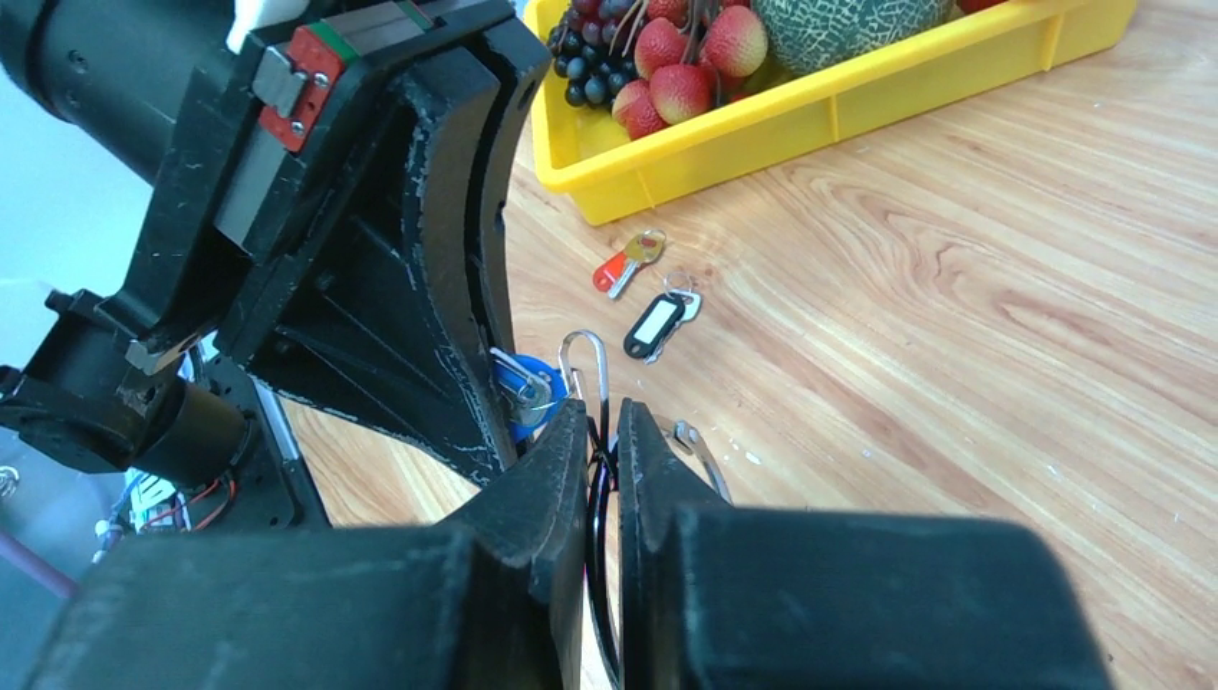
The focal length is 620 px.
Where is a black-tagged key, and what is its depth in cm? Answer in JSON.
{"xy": [658, 322], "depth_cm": 37.4}
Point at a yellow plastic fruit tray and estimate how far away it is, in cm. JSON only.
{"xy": [889, 108], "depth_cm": 38.3}
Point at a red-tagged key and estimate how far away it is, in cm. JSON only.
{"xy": [621, 269], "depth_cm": 40.9}
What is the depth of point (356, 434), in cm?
41.7
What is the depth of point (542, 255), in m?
0.45
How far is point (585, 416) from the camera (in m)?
0.13
